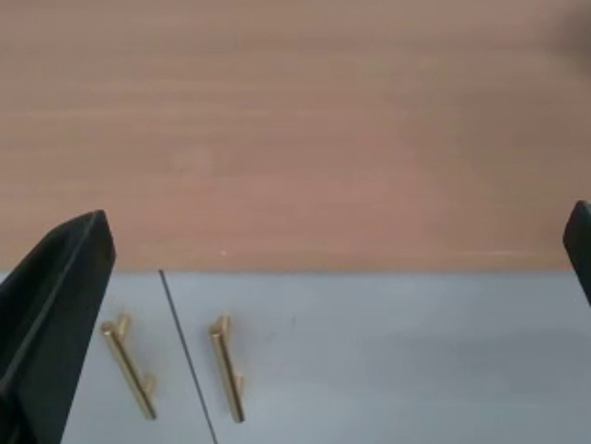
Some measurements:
Say the depth of pixel (240,288).
Answer: roughly 413 mm
Say the depth of pixel (104,174).
Answer: roughly 427 mm
Say the depth of pixel (548,363).
Answer: roughly 490 mm
